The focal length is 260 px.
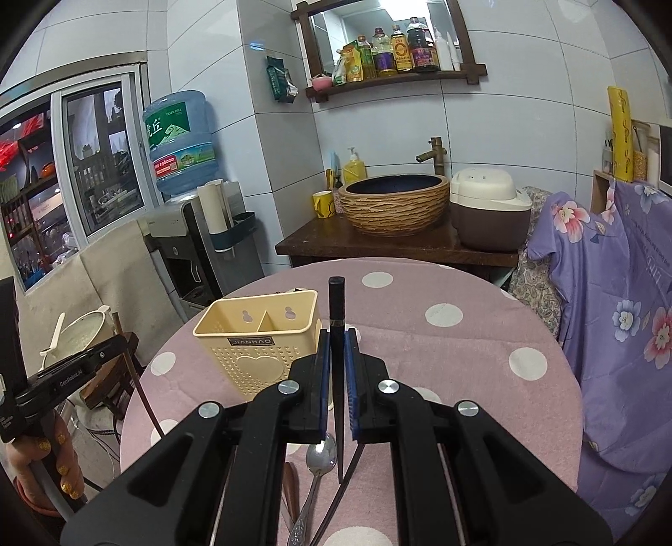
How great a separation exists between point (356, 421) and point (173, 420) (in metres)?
0.412

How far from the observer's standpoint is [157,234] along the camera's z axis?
2.745ft

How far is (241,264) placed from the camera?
979 millimetres

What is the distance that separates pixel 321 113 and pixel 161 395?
1200 mm

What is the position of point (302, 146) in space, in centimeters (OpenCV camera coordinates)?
(-14.6, -53.1, 100.7)

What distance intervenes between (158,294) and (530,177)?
1.659 metres

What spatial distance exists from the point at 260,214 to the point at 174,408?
0.775m

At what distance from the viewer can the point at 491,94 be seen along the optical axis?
2.284ft

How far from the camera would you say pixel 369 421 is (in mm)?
66

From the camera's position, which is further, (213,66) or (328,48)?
(328,48)

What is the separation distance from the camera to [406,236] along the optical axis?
767 millimetres

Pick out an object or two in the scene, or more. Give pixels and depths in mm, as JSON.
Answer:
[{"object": "brown utensil", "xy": [291, 486], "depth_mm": 211}, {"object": "holder", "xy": [260, 339], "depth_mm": 247}, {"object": "black chopstick", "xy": [336, 311], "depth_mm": 110}, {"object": "metal spoon", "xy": [319, 461], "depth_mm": 237}]

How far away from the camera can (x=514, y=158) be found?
0.789 meters

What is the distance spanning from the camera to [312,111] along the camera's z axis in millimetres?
1039

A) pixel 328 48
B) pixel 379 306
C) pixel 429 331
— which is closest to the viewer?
pixel 429 331

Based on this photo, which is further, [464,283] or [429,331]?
[464,283]

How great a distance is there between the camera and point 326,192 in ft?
3.519

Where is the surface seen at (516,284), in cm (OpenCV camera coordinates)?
(49.9, 3.8, 59.1)
